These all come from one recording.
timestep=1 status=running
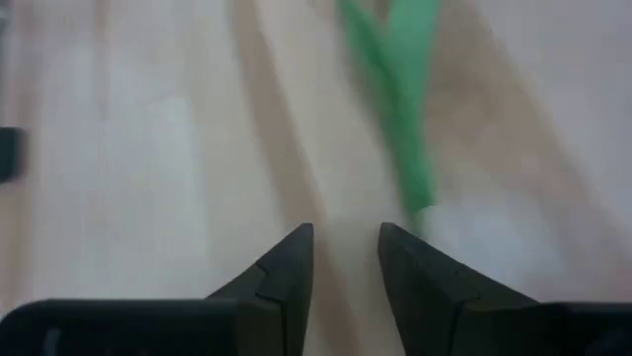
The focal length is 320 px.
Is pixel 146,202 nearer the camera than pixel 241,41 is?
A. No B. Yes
B
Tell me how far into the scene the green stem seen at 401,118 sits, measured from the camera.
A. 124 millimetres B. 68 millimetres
A
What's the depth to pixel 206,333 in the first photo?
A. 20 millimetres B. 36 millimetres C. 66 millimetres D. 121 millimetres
B
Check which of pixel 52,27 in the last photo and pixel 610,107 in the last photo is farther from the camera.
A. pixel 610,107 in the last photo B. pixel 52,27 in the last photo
B
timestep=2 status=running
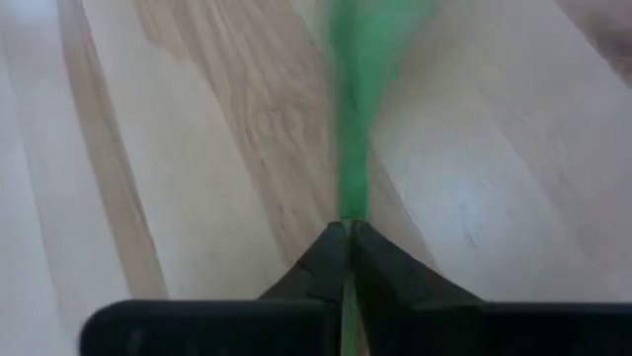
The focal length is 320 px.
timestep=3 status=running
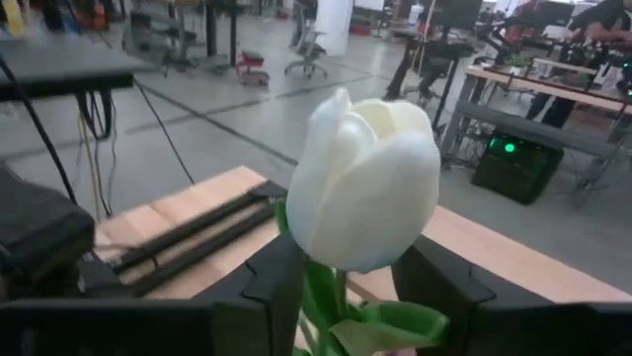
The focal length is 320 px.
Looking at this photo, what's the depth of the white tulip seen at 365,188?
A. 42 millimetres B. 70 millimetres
B
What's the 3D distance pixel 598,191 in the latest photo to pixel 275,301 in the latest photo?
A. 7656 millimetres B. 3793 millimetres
B
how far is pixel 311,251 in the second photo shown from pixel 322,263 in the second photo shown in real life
8 millimetres
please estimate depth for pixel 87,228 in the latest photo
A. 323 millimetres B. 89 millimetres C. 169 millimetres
A
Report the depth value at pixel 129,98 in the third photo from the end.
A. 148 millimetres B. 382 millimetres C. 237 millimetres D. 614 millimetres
A
